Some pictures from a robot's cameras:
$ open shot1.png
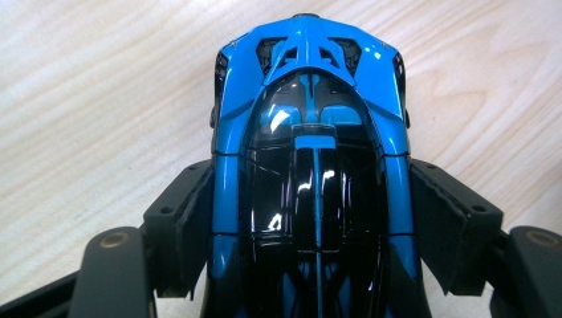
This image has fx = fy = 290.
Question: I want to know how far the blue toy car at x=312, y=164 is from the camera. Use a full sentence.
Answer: The camera is separated from the blue toy car at x=312, y=164 by 0.080 m.

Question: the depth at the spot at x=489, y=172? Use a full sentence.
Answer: The image puts the spot at x=489, y=172 at a depth of 0.125 m.

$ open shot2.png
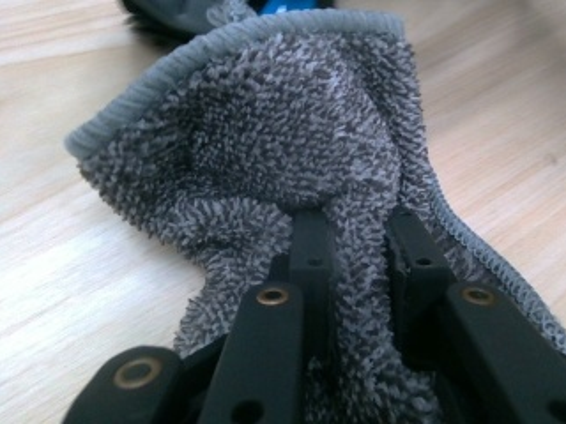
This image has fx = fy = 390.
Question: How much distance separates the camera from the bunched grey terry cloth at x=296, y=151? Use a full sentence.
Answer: The image puts the bunched grey terry cloth at x=296, y=151 at a depth of 0.086 m.

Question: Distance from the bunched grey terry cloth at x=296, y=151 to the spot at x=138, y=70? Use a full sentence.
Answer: The spot at x=138, y=70 and the bunched grey terry cloth at x=296, y=151 sit about 0.076 m from each other.

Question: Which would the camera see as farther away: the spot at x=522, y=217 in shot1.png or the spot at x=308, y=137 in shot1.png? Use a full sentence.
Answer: Measured from the camera, the farther of the spot at x=522, y=217 in shot1.png and the spot at x=308, y=137 in shot1.png is the spot at x=522, y=217 in shot1.png.

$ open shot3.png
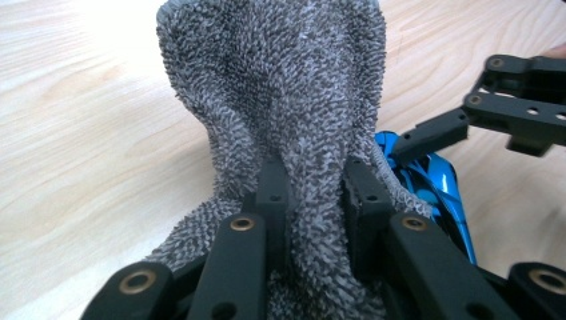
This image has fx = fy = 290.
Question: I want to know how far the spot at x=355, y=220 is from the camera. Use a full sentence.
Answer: The z-distance from the camera to the spot at x=355, y=220 is 0.067 m.

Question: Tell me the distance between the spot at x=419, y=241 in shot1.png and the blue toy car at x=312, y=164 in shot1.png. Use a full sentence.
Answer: The 3D distance between the spot at x=419, y=241 in shot1.png and the blue toy car at x=312, y=164 in shot1.png comes to 0.037 m.

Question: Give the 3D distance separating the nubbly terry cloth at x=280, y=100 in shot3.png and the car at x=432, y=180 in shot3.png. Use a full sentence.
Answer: Going straight from the nubbly terry cloth at x=280, y=100 in shot3.png to the car at x=432, y=180 in shot3.png covers 0.128 m.

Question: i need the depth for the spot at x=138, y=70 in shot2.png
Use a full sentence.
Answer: The estimated depth of the spot at x=138, y=70 in shot2.png from the camera is 0.132 m.

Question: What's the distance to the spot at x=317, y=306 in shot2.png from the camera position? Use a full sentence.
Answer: By my estimate, the spot at x=317, y=306 in shot2.png is 0.072 m from the camera.

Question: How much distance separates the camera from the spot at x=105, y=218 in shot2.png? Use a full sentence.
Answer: The estimated depth of the spot at x=105, y=218 in shot2.png from the camera is 0.117 m.

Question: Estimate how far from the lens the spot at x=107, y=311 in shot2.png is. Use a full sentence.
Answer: The scene depth at the spot at x=107, y=311 in shot2.png is 0.110 m.

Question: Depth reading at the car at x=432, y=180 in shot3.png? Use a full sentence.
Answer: The car at x=432, y=180 in shot3.png appears at a camera distance of 0.169 m.

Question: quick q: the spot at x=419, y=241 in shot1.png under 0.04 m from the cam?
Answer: no

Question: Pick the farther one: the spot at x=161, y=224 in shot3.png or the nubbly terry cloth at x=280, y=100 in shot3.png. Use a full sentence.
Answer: From the camera's viewpoint, the farther of the spot at x=161, y=224 in shot3.png and the nubbly terry cloth at x=280, y=100 in shot3.png is the spot at x=161, y=224 in shot3.png.

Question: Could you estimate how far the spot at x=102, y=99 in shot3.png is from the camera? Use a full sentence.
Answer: The range from the camera to the spot at x=102, y=99 in shot3.png is 0.180 m.

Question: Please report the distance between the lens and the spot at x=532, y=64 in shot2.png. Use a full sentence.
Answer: The distance between the lens and the spot at x=532, y=64 in shot2.png is 0.166 m.

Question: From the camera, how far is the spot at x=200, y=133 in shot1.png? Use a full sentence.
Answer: The z-distance from the camera to the spot at x=200, y=133 in shot1.png is 0.133 m.

